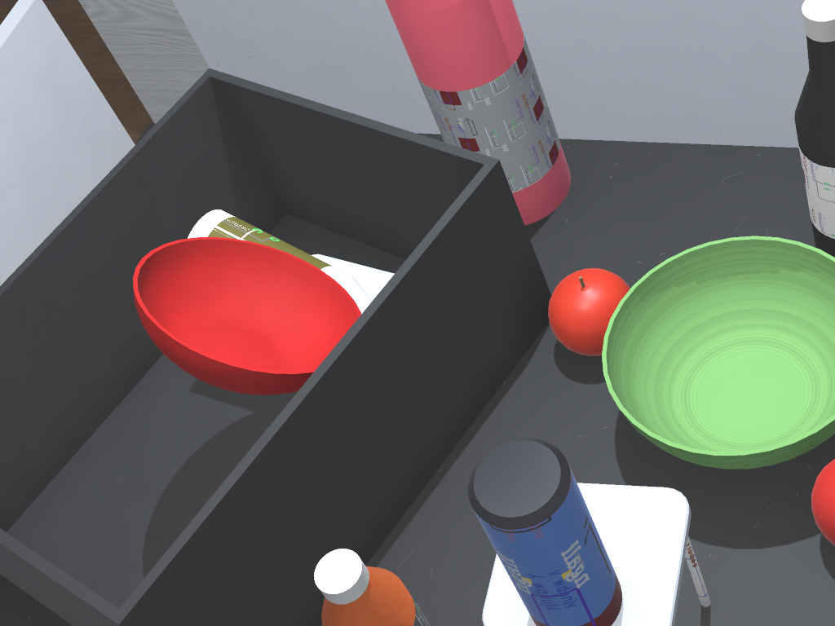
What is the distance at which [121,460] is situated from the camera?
3.809 ft

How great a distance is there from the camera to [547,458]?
2.364 ft

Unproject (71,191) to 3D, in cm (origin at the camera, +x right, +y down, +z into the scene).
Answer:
(-34.1, -11.9, 142.0)

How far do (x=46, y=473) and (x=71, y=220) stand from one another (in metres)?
0.21

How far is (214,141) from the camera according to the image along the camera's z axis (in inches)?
46.90

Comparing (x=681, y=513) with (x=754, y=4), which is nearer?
(x=681, y=513)

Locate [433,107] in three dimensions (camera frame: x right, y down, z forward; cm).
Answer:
(1.2, -15.9, 111.6)

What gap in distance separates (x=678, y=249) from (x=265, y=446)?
1.291 feet

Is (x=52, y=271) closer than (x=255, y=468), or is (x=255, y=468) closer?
(x=255, y=468)

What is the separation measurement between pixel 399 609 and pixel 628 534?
14.6 cm

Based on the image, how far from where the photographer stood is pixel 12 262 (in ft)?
4.45

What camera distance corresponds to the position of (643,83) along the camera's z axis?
1.33m

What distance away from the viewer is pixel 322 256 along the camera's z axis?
1161 millimetres

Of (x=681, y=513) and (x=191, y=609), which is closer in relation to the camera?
(x=681, y=513)

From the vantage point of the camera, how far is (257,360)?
1.01 metres

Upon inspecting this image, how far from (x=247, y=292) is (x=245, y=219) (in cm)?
20.3

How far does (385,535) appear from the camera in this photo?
40.79 inches
